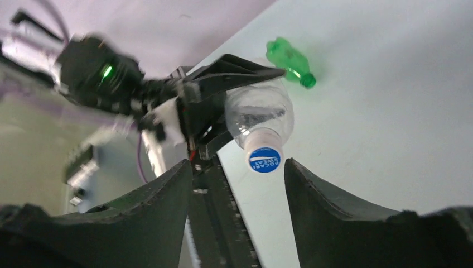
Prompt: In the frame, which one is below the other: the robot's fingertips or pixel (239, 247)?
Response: pixel (239, 247)

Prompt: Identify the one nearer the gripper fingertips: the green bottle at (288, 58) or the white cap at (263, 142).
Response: white cap

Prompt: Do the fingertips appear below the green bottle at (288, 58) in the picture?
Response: yes

